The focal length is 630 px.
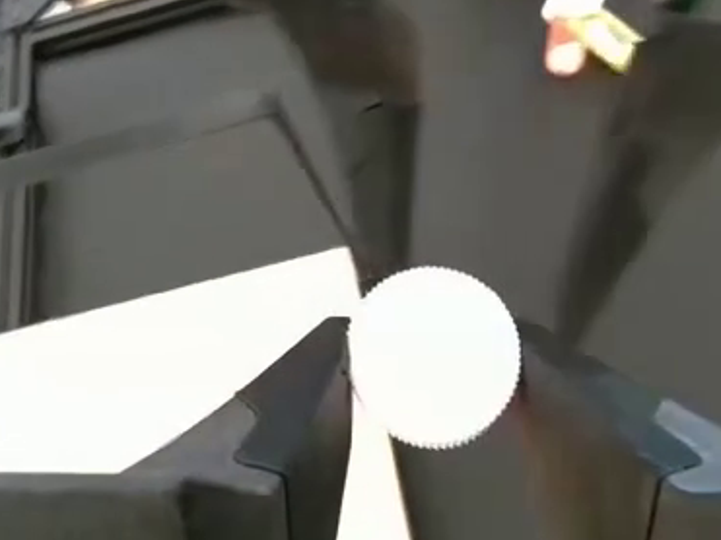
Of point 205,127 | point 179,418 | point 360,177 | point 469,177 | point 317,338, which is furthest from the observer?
point 469,177

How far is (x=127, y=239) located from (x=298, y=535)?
353 mm

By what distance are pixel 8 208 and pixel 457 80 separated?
0.296 metres

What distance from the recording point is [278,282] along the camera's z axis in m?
0.313

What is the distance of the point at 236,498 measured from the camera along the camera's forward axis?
0.049m

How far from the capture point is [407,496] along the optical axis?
12.40 inches

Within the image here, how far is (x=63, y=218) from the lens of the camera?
402mm

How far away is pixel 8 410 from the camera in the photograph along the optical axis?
317 mm

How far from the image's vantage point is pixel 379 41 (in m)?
0.124

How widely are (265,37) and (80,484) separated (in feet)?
1.414

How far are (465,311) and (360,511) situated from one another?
194 millimetres

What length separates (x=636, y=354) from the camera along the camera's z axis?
31.9cm

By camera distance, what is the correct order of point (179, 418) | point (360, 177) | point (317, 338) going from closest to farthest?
point (317, 338) → point (360, 177) → point (179, 418)

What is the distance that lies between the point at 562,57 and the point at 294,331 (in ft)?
0.748

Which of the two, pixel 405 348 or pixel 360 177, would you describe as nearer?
pixel 405 348

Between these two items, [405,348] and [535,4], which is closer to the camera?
[405,348]

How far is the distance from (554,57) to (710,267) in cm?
15.0

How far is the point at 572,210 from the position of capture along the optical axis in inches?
13.84

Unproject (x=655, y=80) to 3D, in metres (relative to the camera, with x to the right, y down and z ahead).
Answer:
(0.055, -0.035, 0.114)

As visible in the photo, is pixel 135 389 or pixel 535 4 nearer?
pixel 135 389

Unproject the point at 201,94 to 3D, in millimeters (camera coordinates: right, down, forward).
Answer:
(-106, -118, 418)

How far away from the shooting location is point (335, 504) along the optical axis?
0.291ft

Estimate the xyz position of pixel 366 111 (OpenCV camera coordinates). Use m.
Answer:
(0.001, -0.034, 0.132)
